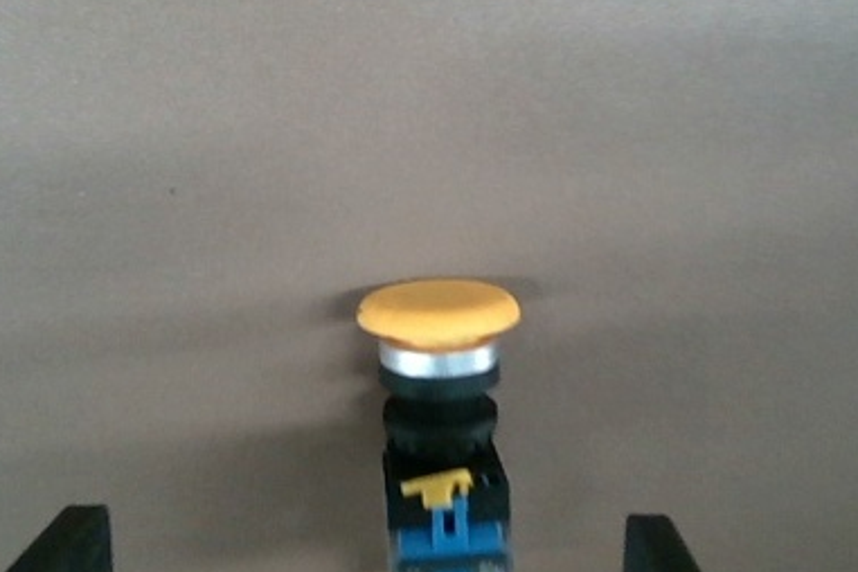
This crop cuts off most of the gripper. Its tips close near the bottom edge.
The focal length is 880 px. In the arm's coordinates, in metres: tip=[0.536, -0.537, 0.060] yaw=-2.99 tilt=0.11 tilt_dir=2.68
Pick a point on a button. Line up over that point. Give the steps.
Button: at (440, 451)
Going straight down, the gripper lands at: (362, 433)
Error right in the picture ≈ 0.017 m
Error up in the picture ≈ 0.007 m (measured in the arm's xy plane; from this camera angle, the point appears below the landing spot)
Picture right, in the arm's axes = (cos(yaw), sin(yaw)) = (cos(-2.99), sin(-2.99)) = (-0.989, -0.151)
Picture up, in the arm's axes = (-sin(yaw), cos(yaw)) = (0.151, -0.989)
Move = error right × picture right + error up × picture up = 0.017 × (-0.989, -0.151) + 0.007 × (0.151, -0.989) = (-0.016, -0.009) m
Target = tip + move = (0.536, -0.537) + (-0.016, -0.009) = (0.520, -0.546) m
Distance to move = √((-0.016)² + (-0.009)²) = 0.018 m
Lined up already (within 0.02 m)? 0.018 < 0.02, so yes
